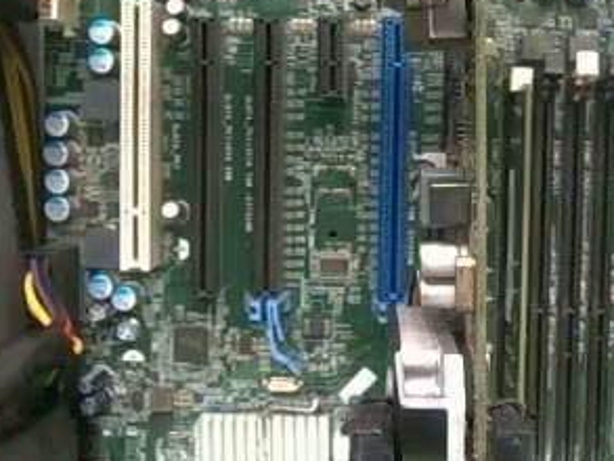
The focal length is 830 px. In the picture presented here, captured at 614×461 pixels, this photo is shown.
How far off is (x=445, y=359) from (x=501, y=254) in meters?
0.135

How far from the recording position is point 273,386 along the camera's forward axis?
0.915ft

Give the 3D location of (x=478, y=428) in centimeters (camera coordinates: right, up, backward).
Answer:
(2.8, -3.2, -13.5)

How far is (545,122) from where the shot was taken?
0.260 meters

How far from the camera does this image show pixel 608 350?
27.0cm

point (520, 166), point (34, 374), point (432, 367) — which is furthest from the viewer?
point (520, 166)

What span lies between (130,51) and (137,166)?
3.6cm

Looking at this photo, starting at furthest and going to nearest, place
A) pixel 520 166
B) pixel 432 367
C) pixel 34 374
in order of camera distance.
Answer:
pixel 520 166
pixel 34 374
pixel 432 367

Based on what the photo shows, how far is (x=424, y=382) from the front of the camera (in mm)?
139

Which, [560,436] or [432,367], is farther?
[560,436]

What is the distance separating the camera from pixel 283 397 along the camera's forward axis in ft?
0.923

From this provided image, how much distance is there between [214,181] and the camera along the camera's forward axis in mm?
274

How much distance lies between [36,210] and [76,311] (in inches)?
1.38

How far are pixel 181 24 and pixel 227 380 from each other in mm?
118

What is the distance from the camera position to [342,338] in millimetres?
278

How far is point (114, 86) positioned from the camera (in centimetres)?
27.0

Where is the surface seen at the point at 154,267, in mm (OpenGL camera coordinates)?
(-49, -11, -272)

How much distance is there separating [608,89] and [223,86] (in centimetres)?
12.4

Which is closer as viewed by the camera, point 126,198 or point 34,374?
point 34,374

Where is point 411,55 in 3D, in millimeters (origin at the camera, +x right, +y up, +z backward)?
(34, 57, -265)

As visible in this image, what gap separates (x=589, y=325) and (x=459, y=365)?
0.146m

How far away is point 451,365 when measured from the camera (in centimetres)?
13.9
